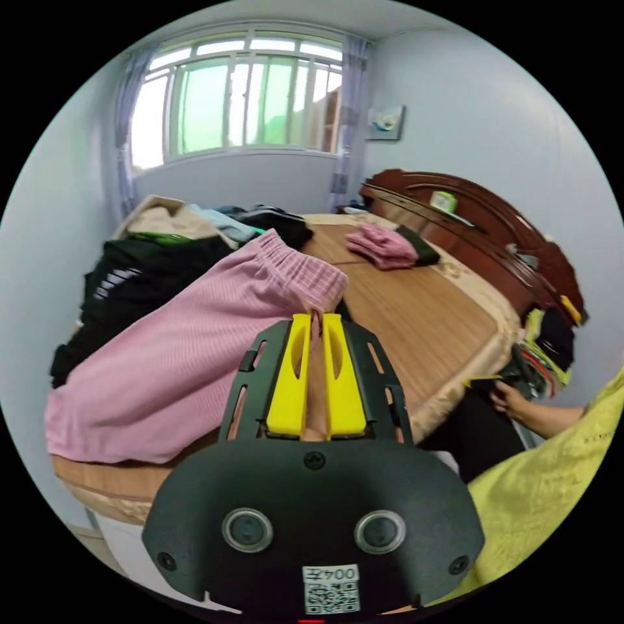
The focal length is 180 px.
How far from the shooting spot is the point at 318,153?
2413mm

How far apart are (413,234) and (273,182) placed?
2336 mm

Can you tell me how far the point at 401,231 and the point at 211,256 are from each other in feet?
5.925

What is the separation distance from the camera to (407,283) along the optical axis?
1.148 metres

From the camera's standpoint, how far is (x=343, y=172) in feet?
8.941

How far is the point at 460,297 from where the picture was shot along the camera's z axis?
112.8 centimetres

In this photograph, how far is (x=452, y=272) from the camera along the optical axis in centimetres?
135.4

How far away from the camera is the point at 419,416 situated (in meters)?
0.507

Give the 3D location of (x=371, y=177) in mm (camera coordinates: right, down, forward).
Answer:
(1040, -2525, 2618)

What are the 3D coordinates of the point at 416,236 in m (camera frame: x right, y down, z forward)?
(1.046, -0.829, 1.569)

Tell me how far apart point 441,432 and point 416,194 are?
2614 mm

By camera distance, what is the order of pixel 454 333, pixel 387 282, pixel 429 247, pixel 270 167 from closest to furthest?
pixel 454 333 < pixel 387 282 < pixel 429 247 < pixel 270 167

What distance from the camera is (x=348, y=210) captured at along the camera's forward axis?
247.2cm

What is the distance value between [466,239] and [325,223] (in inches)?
59.33

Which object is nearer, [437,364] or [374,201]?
[437,364]

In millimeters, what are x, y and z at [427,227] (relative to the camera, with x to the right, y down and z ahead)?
(1285, -1021, 1681)

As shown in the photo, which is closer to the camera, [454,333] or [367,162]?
[454,333]

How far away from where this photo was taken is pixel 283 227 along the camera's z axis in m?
1.085

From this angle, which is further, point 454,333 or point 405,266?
point 405,266

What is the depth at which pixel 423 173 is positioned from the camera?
66.84 inches

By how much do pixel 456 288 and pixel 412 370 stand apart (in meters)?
1.088

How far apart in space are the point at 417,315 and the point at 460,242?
1256 mm

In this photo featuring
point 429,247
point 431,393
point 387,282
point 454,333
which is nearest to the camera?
point 431,393
